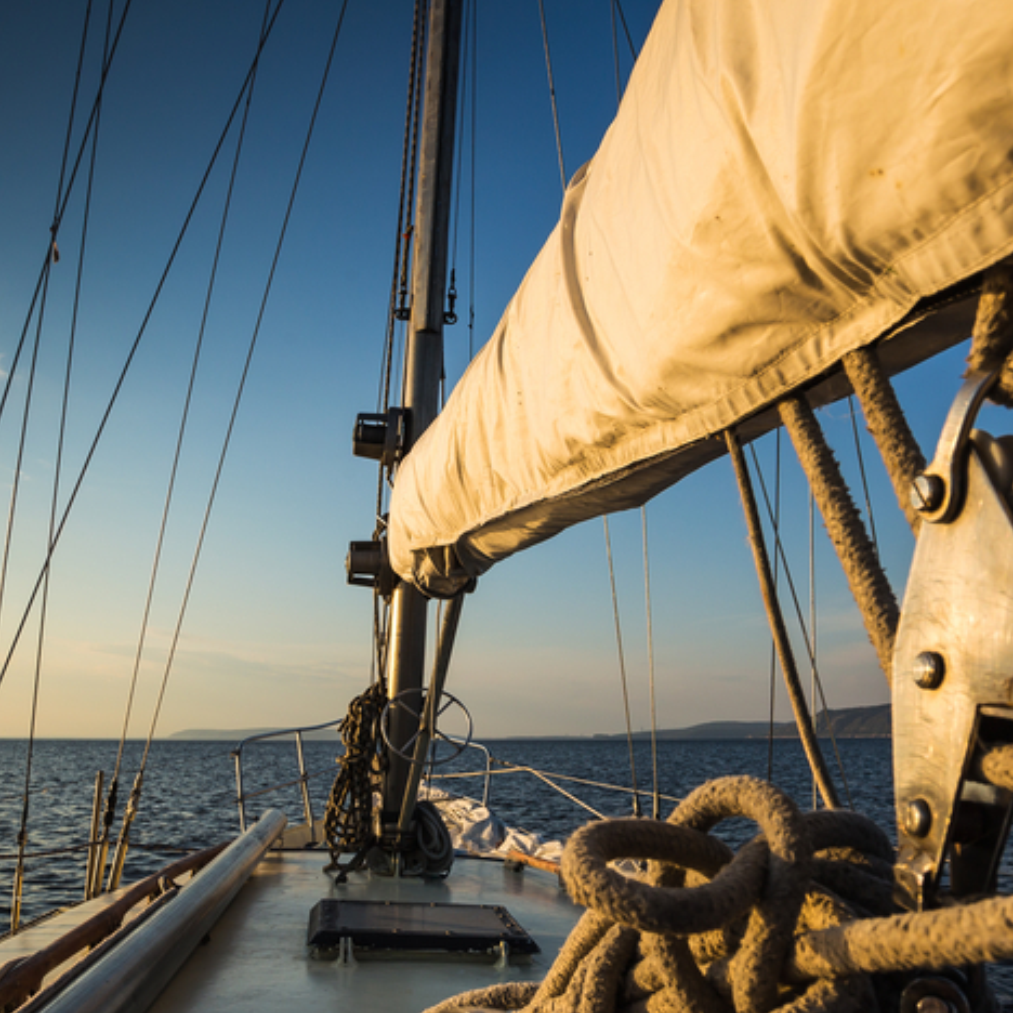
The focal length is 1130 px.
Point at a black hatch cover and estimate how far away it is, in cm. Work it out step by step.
Location: (414, 927)
Edges: (308, 923), (531, 933)
Apparent span = √((531 − 308)² + (933 − 923)²) = 223 px
Actual span ≈ 48.0 cm
Distance = focal length × actual span ÷ apparent span = 1130 × 48.0 ÷ 223 = 243.2 cm
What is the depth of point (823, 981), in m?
0.85
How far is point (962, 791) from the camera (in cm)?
81.1
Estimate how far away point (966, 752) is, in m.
0.81
